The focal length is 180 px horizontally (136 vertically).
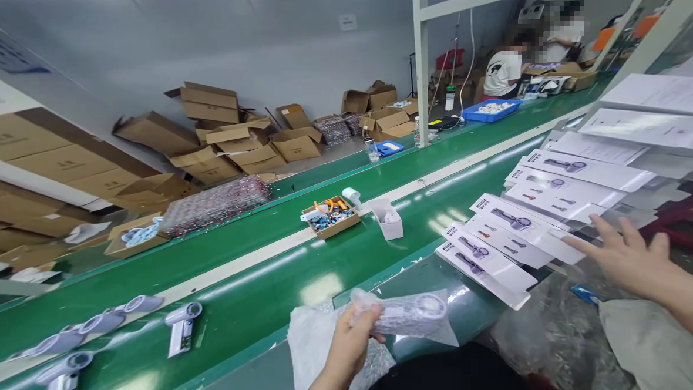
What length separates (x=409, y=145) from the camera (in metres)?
1.27

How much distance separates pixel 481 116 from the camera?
4.373ft

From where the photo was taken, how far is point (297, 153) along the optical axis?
9.630 feet

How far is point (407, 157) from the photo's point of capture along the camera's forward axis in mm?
1322

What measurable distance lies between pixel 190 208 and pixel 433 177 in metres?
1.32

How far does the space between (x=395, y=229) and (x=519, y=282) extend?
377 mm

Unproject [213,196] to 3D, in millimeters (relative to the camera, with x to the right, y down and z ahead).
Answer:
(-717, 9, 1196)

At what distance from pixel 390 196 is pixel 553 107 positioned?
7.403ft

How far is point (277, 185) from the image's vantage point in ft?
4.09

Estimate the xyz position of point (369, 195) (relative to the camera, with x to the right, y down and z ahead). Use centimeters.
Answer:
(18.8, 0.3, 147.2)

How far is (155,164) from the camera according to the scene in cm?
336.7

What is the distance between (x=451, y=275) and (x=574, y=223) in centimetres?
39.5

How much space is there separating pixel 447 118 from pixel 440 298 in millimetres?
1674

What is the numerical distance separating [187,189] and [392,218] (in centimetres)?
294.7

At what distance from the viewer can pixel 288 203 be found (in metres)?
1.23

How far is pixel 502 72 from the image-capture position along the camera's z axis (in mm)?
1989

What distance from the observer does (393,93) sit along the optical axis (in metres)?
3.70

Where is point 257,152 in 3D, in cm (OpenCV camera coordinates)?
(-119.0, -79.2, 284.3)
